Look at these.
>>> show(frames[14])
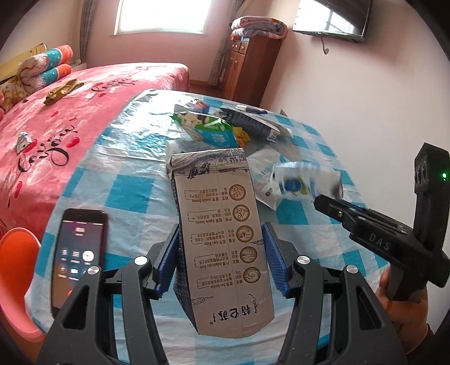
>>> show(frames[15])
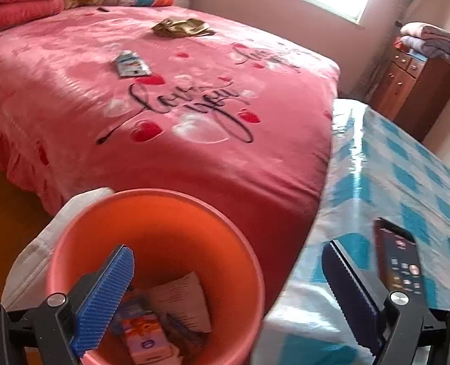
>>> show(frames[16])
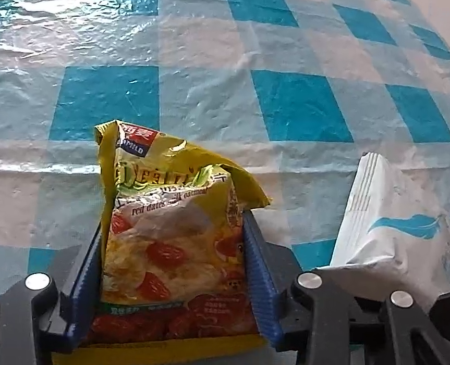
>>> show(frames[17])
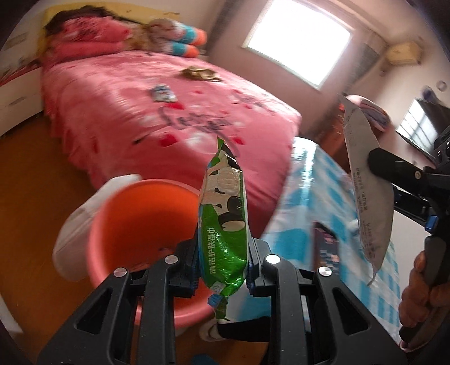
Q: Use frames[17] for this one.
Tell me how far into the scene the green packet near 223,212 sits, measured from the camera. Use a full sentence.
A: The green packet near 223,212 sits 3.6 inches from the camera.
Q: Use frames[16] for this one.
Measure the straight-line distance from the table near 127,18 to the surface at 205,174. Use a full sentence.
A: In the real scene, the table near 127,18 and the surface at 205,174 are separated by 5.9 inches, point to point.
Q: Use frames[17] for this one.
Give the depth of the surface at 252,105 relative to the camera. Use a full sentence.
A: The surface at 252,105 appears at a camera distance of 37.0 inches.
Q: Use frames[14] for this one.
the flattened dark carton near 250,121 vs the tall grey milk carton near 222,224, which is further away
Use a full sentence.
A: Comparing the flattened dark carton near 250,121 with the tall grey milk carton near 222,224, the object at greater depth is the flattened dark carton.
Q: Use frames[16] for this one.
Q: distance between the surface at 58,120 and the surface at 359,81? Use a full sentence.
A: A straight line from the surface at 58,120 to the surface at 359,81 would be 8.0 inches long.
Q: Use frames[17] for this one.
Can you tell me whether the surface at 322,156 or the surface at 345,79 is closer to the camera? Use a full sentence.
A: Between the surface at 322,156 and the surface at 345,79, the lens is nearest to the surface at 322,156.
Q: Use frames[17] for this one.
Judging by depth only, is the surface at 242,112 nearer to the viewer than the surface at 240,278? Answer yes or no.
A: No.
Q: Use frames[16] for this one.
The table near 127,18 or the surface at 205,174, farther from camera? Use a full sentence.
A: For the table near 127,18 versus the surface at 205,174, the deeper object is the table near 127,18.
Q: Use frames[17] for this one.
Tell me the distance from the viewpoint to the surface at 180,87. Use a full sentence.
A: The camera's distance to the surface at 180,87 comes out to 29.3 inches.
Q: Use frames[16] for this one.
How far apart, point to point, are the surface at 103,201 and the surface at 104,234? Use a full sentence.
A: Measured point to point, the surface at 103,201 and the surface at 104,234 are 1.4 inches apart.
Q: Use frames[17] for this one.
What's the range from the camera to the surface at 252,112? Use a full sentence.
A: The camera sees the surface at 252,112 at a depth of 32.6 inches.
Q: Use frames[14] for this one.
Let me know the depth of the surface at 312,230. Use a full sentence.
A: The surface at 312,230 lies at roughly 9.1 inches from the camera.
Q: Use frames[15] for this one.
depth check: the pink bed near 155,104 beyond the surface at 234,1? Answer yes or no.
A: No.
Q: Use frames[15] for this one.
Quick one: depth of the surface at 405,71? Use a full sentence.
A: Looking through the camera, the surface at 405,71 is about 59.4 inches away.
